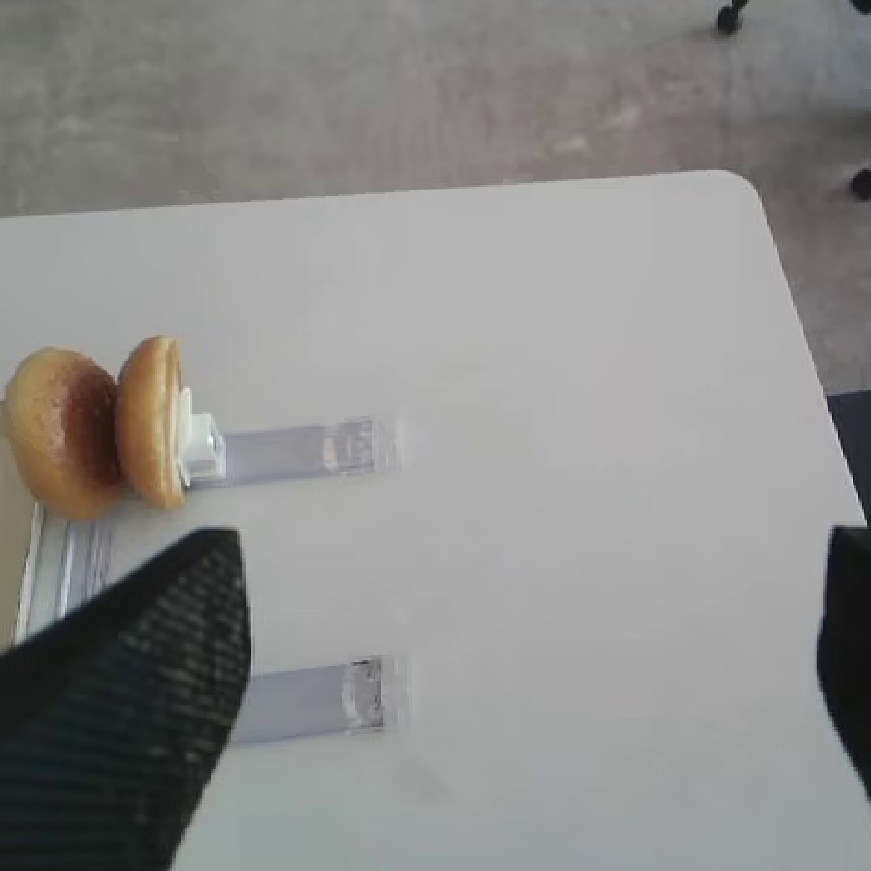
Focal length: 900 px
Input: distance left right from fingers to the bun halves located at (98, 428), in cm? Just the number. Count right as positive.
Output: -22.8
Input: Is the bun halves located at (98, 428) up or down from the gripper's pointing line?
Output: down
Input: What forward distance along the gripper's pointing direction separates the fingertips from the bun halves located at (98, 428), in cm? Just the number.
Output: 33.6
